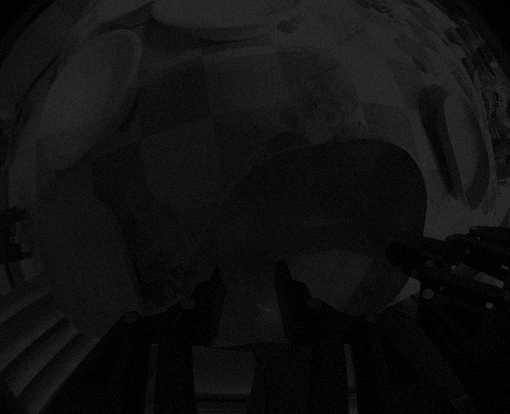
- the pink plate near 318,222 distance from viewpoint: 119 millimeters
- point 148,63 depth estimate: 111 millimeters
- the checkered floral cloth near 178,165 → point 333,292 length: 143 millimeters
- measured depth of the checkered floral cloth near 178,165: 125 millimeters
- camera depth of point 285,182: 105 millimeters
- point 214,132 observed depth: 122 millimeters
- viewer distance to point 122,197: 127 millimeters
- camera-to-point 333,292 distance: 127 millimeters
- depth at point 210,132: 122 millimeters
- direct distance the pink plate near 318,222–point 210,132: 93 millimeters
